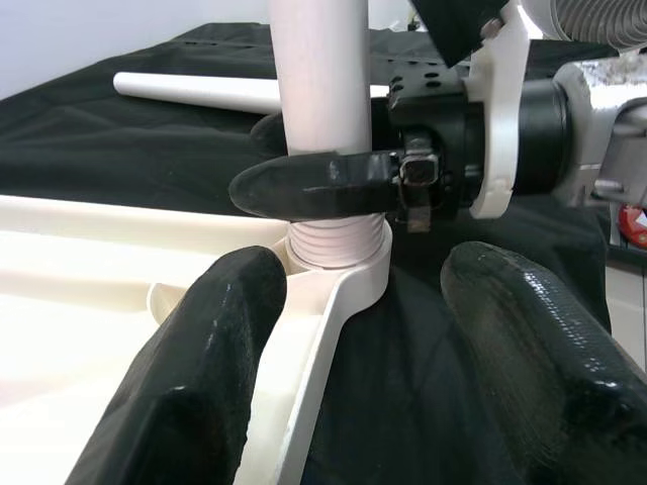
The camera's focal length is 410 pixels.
Question: What depth would a depth sensor at the camera report for the surface at (518,263)?
Answer: 7.6 cm

Question: What's the length of the vector from the surface at (454,166) to the surface at (288,95)?
Answer: 6.5 cm

Question: What is the Euclidean distance between the surface at (477,154) and the surface at (518,263)?
Answer: 7.7 cm

